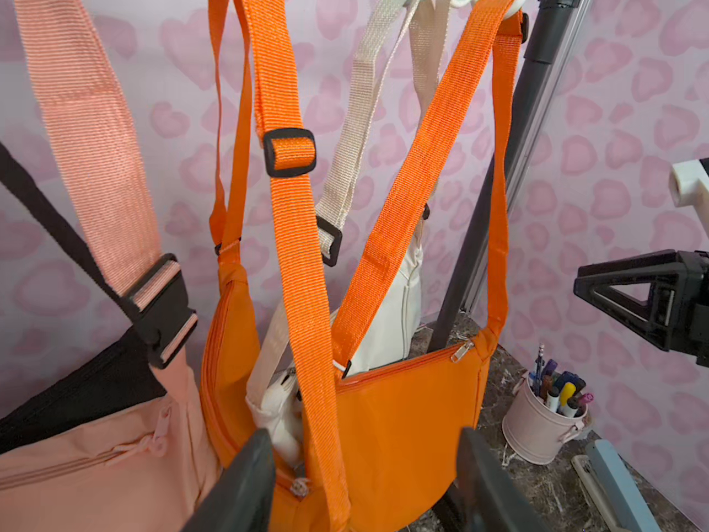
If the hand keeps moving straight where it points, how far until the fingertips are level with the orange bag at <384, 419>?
241 mm
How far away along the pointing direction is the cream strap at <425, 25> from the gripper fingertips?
235 mm
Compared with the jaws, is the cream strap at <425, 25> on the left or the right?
Right
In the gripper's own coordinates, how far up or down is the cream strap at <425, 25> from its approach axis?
94 mm up
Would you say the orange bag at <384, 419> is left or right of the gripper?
Right
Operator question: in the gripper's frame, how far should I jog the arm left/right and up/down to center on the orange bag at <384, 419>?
24 mm right, 297 mm down
